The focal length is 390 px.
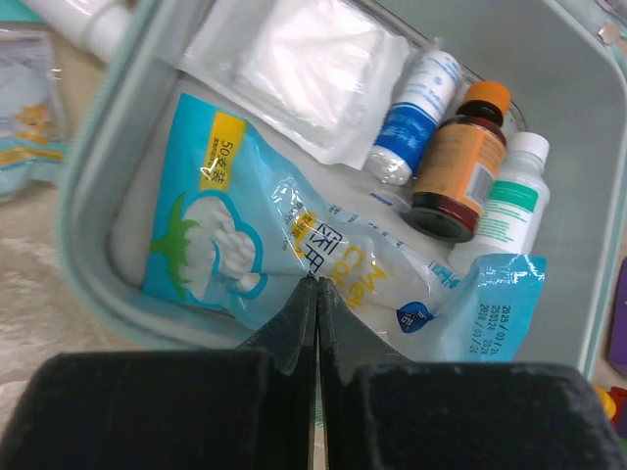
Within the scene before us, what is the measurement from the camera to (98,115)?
0.368ft

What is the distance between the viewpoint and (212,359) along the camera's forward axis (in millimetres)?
34

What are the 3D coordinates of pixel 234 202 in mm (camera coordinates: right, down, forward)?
(-35, -16, 157)

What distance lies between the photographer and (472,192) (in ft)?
0.71

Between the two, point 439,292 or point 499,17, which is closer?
point 439,292

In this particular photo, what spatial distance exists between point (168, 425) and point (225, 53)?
0.663ft

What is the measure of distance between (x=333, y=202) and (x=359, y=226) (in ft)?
0.26

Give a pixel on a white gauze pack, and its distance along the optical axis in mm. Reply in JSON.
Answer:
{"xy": [304, 69], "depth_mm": 202}

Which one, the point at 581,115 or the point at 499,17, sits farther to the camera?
the point at 581,115

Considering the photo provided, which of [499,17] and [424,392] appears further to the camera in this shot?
[499,17]

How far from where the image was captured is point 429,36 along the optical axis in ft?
0.83

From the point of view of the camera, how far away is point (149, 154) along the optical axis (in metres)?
0.19

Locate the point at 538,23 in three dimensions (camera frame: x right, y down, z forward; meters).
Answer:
(0.124, -0.124, 0.217)

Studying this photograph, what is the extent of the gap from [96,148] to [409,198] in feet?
0.56

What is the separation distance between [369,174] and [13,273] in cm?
18.3

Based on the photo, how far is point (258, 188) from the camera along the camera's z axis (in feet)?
0.50

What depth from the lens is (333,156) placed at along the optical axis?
216 millimetres

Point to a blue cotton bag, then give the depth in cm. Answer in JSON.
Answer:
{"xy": [220, 239], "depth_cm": 16.1}

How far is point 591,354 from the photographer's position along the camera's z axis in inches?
8.13
